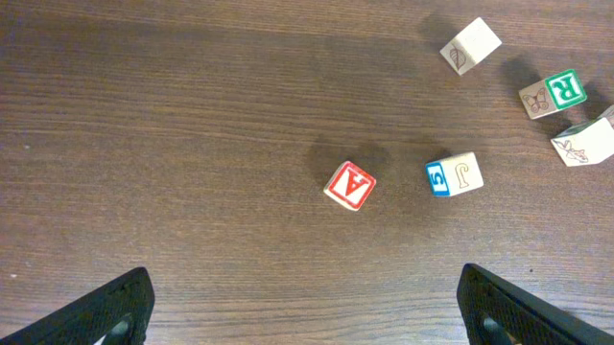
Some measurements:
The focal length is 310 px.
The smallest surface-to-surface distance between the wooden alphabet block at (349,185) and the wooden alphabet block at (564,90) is 7 in.
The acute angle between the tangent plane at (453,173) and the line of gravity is 87 degrees.
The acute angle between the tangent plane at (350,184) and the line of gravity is 89 degrees.
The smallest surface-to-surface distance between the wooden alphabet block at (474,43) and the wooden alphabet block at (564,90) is 2 in.
